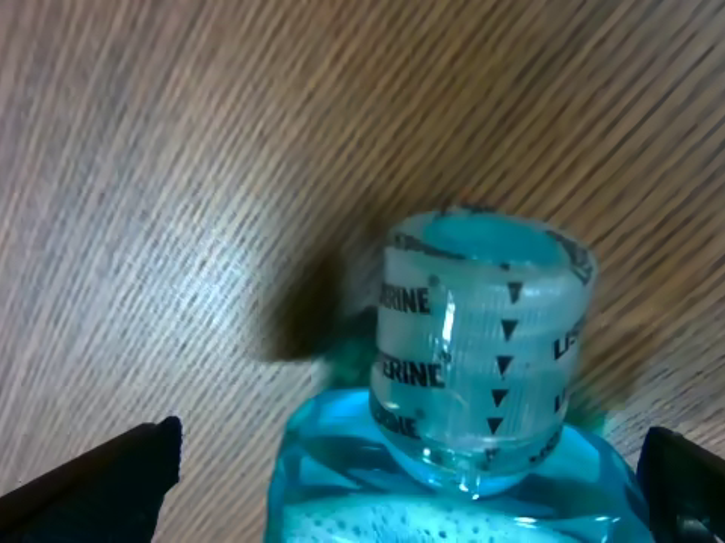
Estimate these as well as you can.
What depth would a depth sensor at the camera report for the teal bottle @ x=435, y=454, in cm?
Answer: approx. 8.1 centimeters
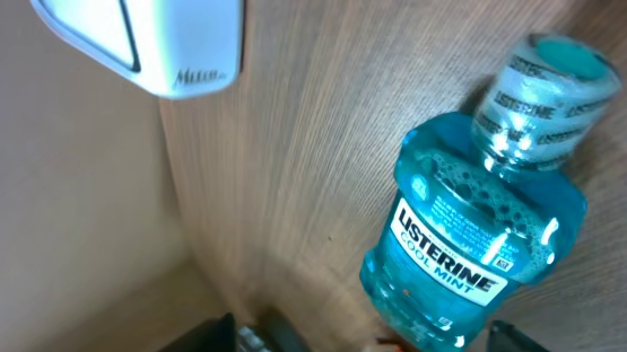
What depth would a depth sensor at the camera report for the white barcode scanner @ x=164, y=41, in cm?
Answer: approx. 21.7 centimeters
